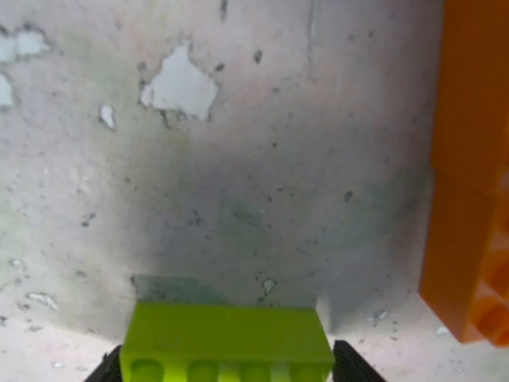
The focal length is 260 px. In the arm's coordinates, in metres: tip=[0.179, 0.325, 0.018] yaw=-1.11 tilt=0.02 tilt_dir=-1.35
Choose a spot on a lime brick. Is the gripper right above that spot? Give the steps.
Lime brick: at (226, 370)
Where the gripper would land: (227, 353)
Gap right in the picture ≈ 0.000 m
Gap up in the picture ≈ 0.013 m (measured in the arm's xy plane; from this camera angle, the point appears below the landing spot)
Picture right, in the arm's axes = (cos(yaw), sin(yaw)) = (cos(-1.11), sin(-1.11)) = (0.445, -0.896)
Picture up, in the arm's axes = (-sin(yaw), cos(yaw)) = (0.896, 0.445)
Move = gap right * picture right + gap up * picture up = 0.000 * (0.445, -0.896) + 0.013 * (0.896, 0.445) = (0.012, 0.006) m
Target = tip + move = (0.179, 0.325) + (0.012, 0.006) = (0.191, 0.331) m
Length of the move = sqrt(0.012^2 + 0.006^2) = 0.013 m
Lined up (within 0.02 m)? 0.013 < 0.02, so yes
